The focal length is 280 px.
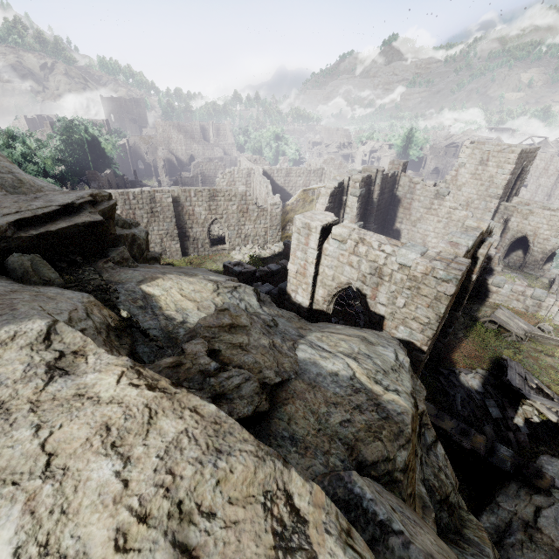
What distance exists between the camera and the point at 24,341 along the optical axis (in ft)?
7.73

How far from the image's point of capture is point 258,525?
5.24ft

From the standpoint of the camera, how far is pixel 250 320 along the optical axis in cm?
523

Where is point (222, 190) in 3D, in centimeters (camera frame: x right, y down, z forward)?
(-523, -810, 2555)

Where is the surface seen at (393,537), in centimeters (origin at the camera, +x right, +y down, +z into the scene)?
(97, 219, 238)

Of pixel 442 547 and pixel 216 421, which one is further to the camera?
pixel 442 547

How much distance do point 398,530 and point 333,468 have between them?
1.37 m

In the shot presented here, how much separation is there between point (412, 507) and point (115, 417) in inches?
172

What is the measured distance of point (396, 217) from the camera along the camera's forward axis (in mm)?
27609

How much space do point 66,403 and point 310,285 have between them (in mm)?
9934

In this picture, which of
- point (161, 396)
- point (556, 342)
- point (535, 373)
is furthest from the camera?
point (556, 342)

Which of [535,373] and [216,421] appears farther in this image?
[535,373]

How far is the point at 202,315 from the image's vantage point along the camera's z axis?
618cm

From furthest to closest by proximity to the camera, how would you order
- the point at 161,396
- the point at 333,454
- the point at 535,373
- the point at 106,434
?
the point at 535,373 → the point at 333,454 → the point at 161,396 → the point at 106,434

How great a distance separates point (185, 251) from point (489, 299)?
2581cm

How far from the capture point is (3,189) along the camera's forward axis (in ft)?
28.1

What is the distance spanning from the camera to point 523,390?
1141 centimetres

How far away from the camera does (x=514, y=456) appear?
9.34m

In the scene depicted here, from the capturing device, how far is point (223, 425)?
2.05 metres

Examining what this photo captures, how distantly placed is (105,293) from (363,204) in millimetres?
21259

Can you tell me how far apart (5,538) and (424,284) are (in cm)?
906

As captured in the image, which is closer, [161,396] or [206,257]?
[161,396]

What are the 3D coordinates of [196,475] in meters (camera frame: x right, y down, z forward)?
(-0.50, 1.18, 1.68)
